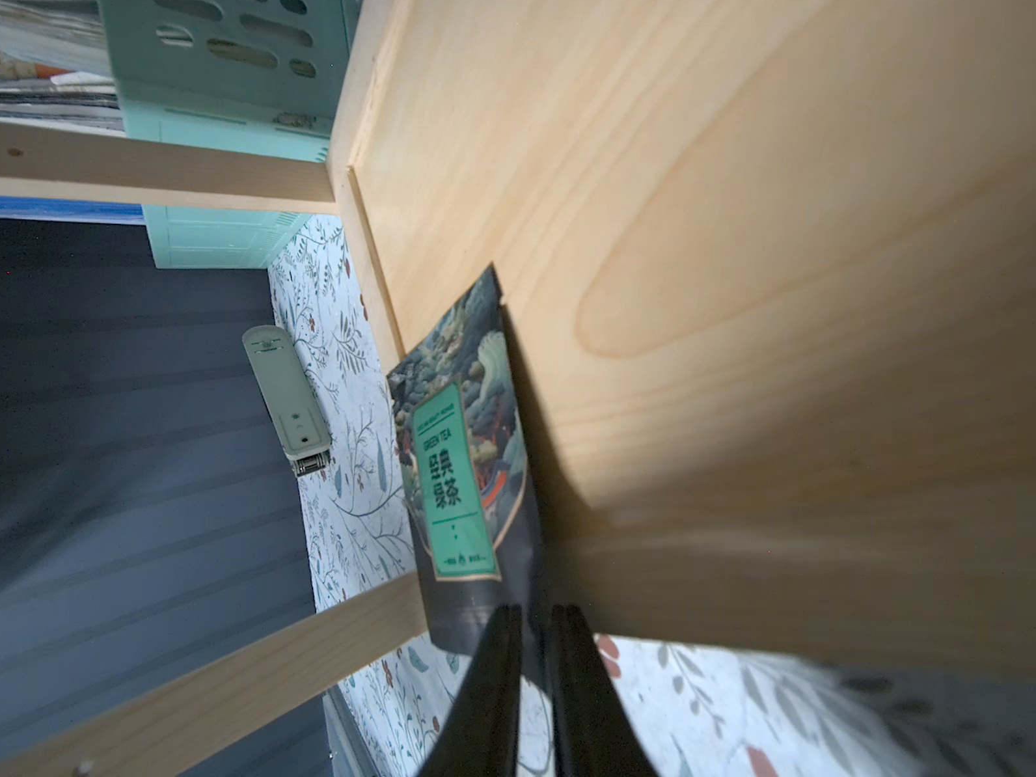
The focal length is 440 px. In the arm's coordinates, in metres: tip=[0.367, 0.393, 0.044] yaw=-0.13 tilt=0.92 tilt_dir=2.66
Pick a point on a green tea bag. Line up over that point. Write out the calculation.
Green tea bag: pixel (457, 470)
Where the gripper would land: (542, 628)
Gap right in the image ~ -0.034 m
Gap up in the image ~ 0.024 m
Image right, in the arm's axes = (cos(yaw), sin(yaw)) = (cos(-0.13), sin(-0.13)) = (0.992, -0.130)
Image up, in the arm's axes = (-sin(yaw), cos(yaw)) = (0.130, 0.992)
Move = gap right * image right + gap up * image up = -0.034 * (0.992, -0.130) + 0.024 * (0.130, 0.992) = (-0.031, 0.028) m
Goal = tip + move = (0.367, 0.393) + (-0.031, 0.028) = (0.336, 0.421) m
Distance to move = sqrt((-0.031)**2 + 0.028**2) = 0.042 m
Lined up before moving (within 0.02 m)? 0.042 >= 0.02, so no
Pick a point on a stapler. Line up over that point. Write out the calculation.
Stapler: pixel (285, 401)
Where the gripper would land: (542, 628)
Gap right in the image ~ -0.340 m
Gap up in the image ~ -0.017 m, ignoring height (the point only appears above the landing spot because of the viewpoint)
Image right, in the arm's axes = (cos(yaw), sin(yaw)) = (cos(-0.13), sin(-0.13)) = (0.992, -0.130)
Image up, in the arm's axes = (-sin(yaw), cos(yaw)) = (0.130, 0.992)
Move = gap right * image right + gap up * image up = -0.340 * (0.992, -0.130) + (-0.017) * (0.130, 0.992) = (-0.339, 0.027) m
Goal = tip + move = (0.367, 0.393) + (-0.339, 0.027) = (0.028, 0.420) m
Distance to move = sqrt((-0.339)**2 + 0.027**2) = 0.340 m
Lined up before moving (within 0.02 m)? 0.340 >= 0.02, so no
